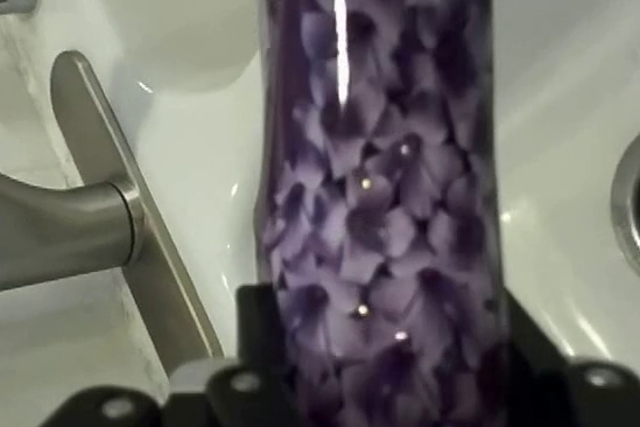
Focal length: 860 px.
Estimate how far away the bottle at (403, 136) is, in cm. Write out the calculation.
Real span ≈ 3.7 cm
Edges: (263, 144), (492, 131)
Span in the image = √((492 - 263)² + (144 - 131)²) = 229 px
Distance = focal length × real span / span in the image = 860 × 3.7 / 229 = 13.9 cm
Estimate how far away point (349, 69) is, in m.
0.14
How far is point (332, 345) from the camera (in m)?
0.14
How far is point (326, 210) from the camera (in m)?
0.14
